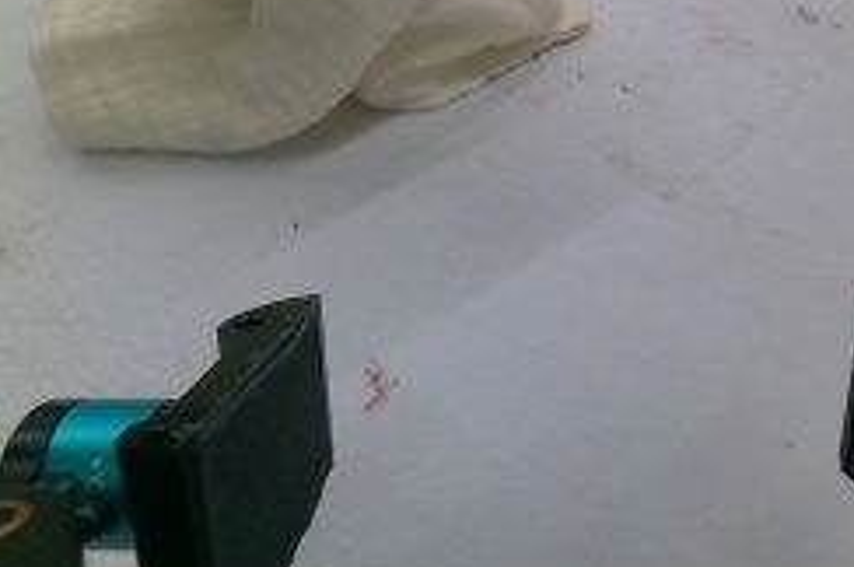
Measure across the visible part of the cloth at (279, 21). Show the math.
Real size ≈ 15.6 cm
Edges: (43, 21), (589, 21)
Size in pixels = 589 − 43 = 546 px
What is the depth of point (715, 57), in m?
0.239
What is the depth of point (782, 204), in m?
0.197
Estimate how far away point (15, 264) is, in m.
0.183
